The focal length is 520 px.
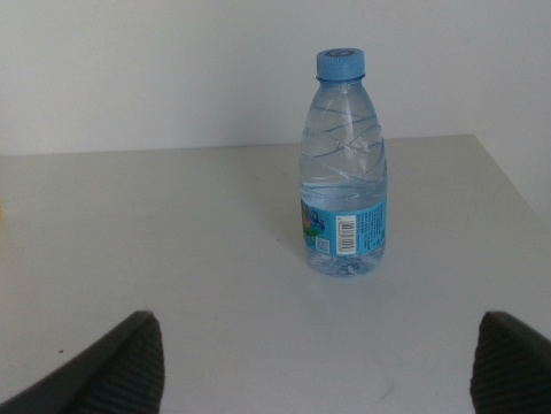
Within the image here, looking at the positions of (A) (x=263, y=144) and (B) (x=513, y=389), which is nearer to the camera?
(B) (x=513, y=389)

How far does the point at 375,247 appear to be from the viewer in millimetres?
388

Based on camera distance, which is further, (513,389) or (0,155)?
(0,155)

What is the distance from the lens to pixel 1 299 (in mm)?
412

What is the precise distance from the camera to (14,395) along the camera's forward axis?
1.070 feet

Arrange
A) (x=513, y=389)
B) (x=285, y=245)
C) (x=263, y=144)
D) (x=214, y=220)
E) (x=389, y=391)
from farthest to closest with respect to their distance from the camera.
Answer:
1. (x=263, y=144)
2. (x=214, y=220)
3. (x=285, y=245)
4. (x=389, y=391)
5. (x=513, y=389)

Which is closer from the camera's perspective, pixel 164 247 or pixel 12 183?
pixel 164 247

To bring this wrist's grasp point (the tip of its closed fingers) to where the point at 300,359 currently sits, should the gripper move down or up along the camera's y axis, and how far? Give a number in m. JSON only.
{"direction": "down", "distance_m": 0.066}

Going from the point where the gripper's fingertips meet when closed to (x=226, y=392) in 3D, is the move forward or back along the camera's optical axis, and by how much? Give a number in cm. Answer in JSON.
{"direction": "forward", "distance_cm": 19.6}

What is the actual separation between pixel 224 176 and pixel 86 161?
185mm

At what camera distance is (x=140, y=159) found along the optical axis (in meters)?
0.64

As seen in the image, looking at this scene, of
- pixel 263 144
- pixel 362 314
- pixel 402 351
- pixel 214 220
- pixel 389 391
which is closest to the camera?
pixel 389 391

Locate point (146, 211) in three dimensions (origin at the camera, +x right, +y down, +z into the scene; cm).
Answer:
(-12.9, 0.4, 52.4)

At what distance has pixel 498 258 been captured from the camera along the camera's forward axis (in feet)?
1.33

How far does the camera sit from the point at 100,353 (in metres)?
0.10

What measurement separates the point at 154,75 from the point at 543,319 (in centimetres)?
47.5

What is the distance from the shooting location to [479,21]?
55.5 cm

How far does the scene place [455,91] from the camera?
1.966ft

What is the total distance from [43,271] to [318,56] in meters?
0.29

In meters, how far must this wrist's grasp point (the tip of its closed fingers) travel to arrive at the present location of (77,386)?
0.05

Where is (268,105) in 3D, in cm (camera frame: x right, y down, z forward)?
(-0.9, -12.2, 62.5)

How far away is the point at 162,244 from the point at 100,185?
6.13 inches

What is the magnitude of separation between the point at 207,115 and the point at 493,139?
0.35 metres

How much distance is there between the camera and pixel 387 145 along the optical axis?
0.62 metres

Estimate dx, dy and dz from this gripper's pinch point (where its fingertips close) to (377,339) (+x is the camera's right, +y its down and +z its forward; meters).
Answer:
(0.056, 0.056, 0.222)

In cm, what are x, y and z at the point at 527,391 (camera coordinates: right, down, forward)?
(4.5, 3.3, 9.2)

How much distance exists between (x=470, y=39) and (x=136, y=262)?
422 mm
